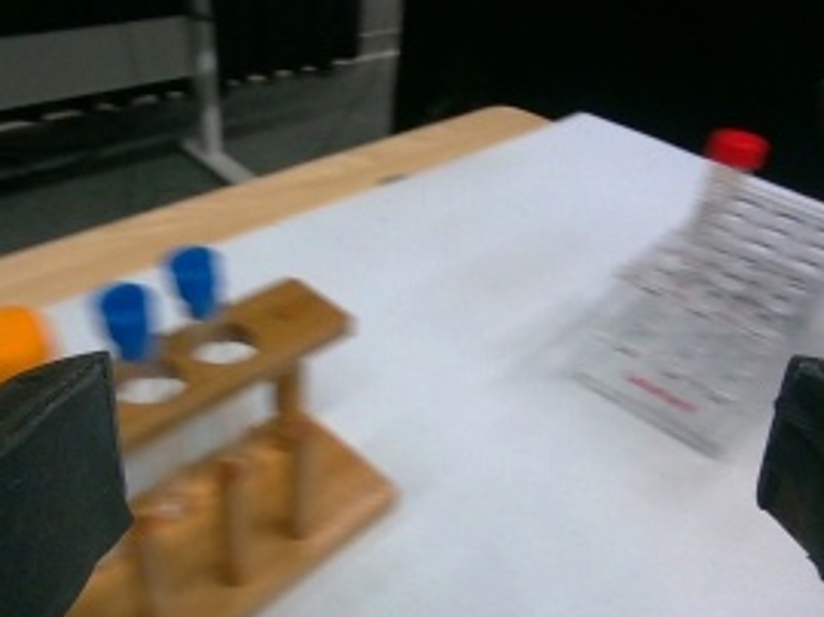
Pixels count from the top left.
Actual length of the blue cap seen at (123, 300), please. I need it in centimeters. Tell me briefly.
Answer: Maybe 2.1 cm.
will need to grip the blue cap seen at (123, 300), how wide is it
I need it in centimeters. Tell me briefly.
Answer: Around 1.3 cm across.
Camera-wise, the red cap seen at (737, 148) or the blue cap seen at (123, 300), which is closer? Tell me briefly.
Answer: The blue cap, it seems.
